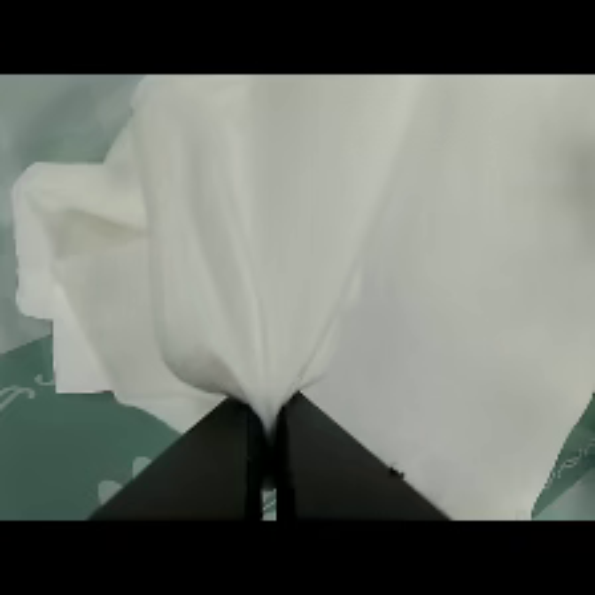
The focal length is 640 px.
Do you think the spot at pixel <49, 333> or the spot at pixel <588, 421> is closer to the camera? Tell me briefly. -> Going with the spot at pixel <49, 333>.
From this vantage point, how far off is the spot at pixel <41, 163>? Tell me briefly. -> I'd estimate 25 cm.
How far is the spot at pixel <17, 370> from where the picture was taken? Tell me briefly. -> Maybe 27 cm.
